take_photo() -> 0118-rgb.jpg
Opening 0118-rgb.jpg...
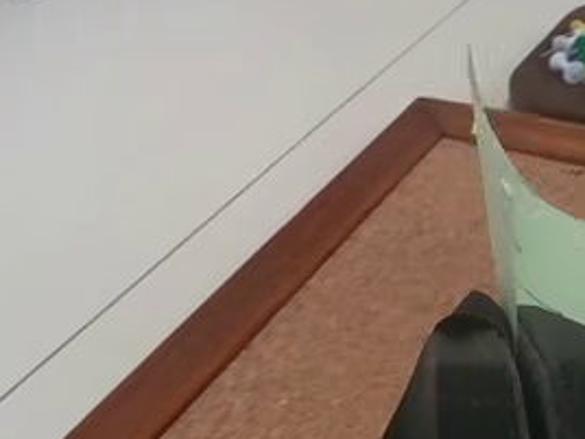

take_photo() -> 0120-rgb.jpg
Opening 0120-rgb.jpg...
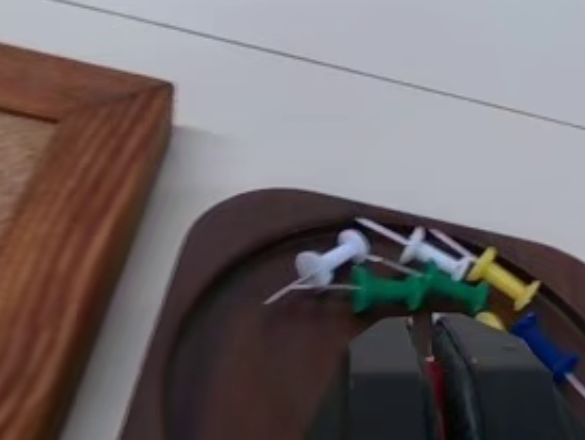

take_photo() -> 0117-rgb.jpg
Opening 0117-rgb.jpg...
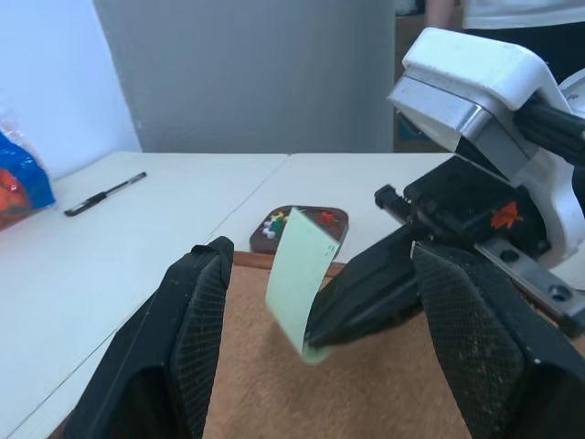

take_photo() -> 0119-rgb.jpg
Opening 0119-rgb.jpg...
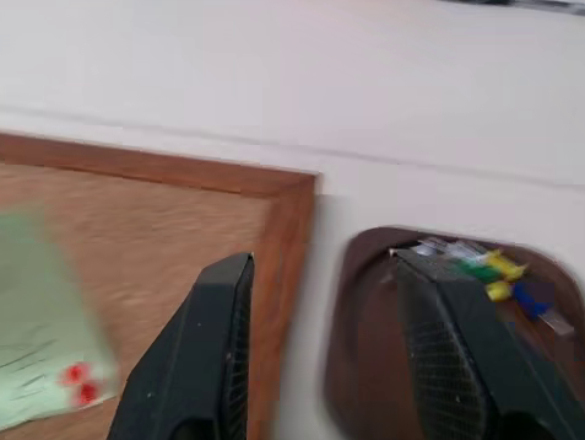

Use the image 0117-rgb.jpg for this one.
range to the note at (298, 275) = 15.7 centimeters
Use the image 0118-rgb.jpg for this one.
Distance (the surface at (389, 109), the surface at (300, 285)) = 10.9 centimeters
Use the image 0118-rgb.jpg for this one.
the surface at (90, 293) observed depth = 25.4 centimeters
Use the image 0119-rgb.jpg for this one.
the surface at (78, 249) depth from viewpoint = 17.8 centimeters
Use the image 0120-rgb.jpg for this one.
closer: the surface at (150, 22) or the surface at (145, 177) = the surface at (145, 177)
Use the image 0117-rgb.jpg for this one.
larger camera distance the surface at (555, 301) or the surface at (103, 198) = the surface at (103, 198)
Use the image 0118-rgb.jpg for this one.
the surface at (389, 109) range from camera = 30.8 centimeters
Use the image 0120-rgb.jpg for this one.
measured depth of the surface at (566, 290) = 17.0 centimeters
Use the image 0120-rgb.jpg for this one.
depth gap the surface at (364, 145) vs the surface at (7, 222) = 5.6 centimeters
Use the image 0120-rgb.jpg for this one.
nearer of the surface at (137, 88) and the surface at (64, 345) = the surface at (64, 345)
